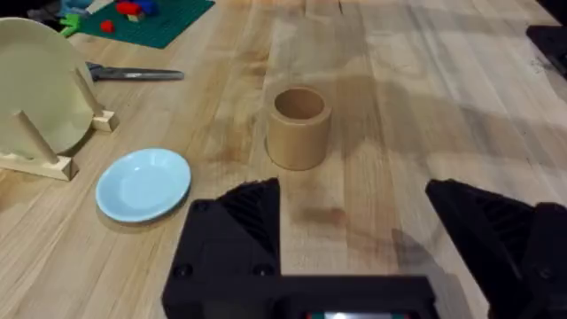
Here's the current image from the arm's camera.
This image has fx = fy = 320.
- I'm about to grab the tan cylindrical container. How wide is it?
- Around 2.1 inches.
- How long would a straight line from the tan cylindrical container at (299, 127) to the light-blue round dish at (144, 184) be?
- Around 5.7 inches.
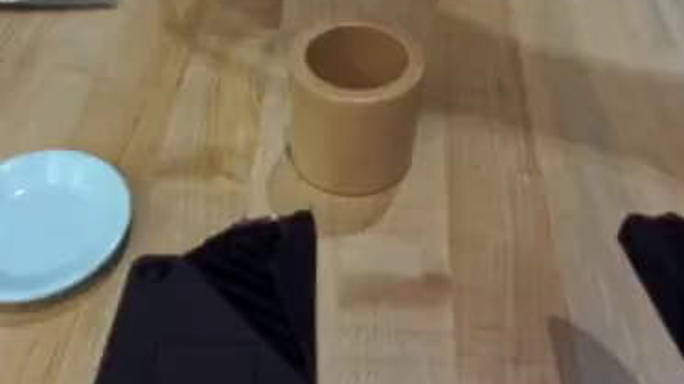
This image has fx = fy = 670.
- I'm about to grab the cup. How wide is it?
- Around 2.1 inches.
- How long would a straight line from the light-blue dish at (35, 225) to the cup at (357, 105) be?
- Around 5.7 inches.
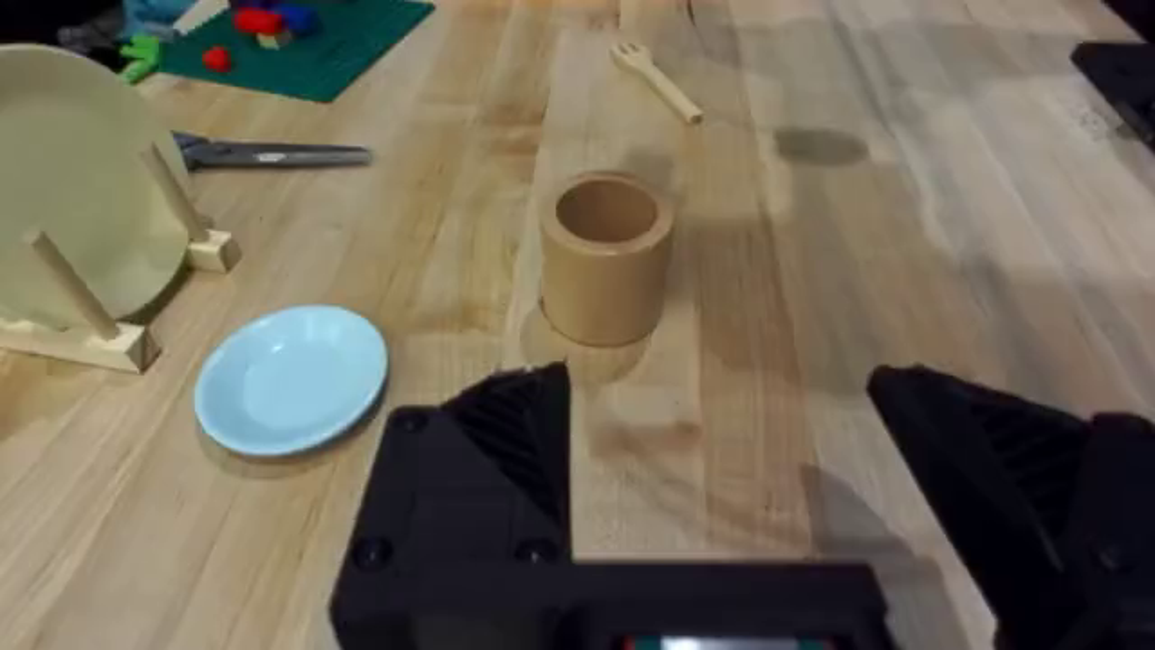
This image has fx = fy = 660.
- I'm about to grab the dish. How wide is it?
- Around 3.1 inches.
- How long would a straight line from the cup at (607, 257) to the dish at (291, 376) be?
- Around 5.8 inches.
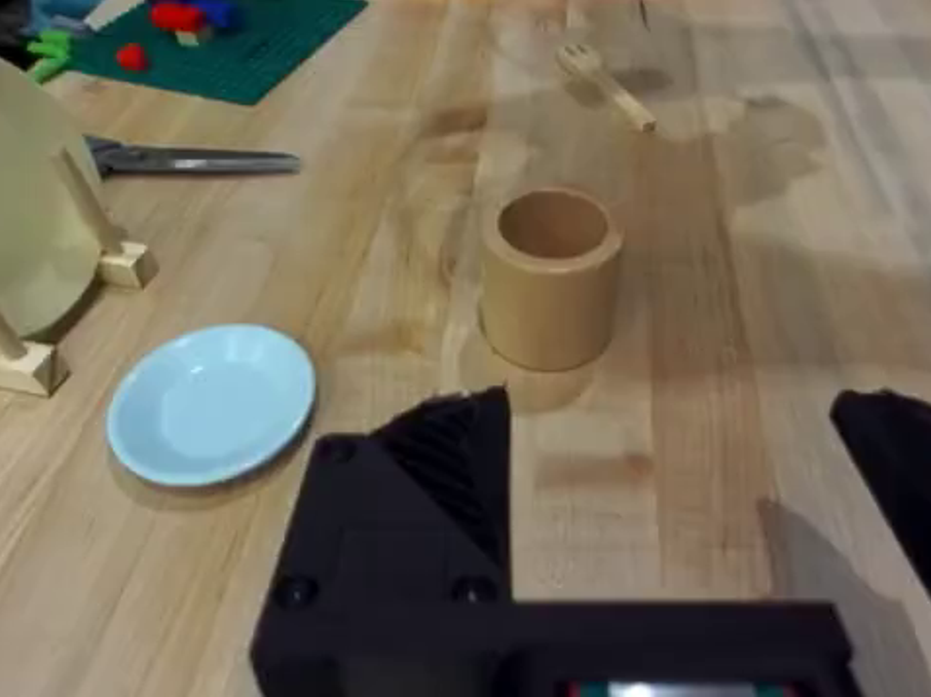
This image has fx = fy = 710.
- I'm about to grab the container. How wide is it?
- Around 3.1 inches.
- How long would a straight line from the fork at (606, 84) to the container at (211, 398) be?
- Around 12.4 inches.
